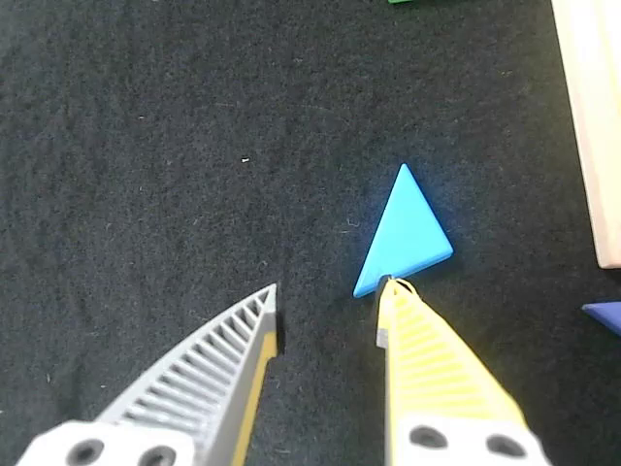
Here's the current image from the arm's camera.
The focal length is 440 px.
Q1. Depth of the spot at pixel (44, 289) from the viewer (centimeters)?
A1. 17.8 cm.

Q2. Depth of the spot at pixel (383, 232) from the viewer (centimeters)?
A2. 14.2 cm.

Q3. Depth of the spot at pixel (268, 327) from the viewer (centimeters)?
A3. 11.6 cm.

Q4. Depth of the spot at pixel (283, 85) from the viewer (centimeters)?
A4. 17.2 cm.

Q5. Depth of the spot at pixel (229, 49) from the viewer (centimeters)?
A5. 18.3 cm.

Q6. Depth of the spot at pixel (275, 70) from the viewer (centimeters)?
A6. 17.5 cm.

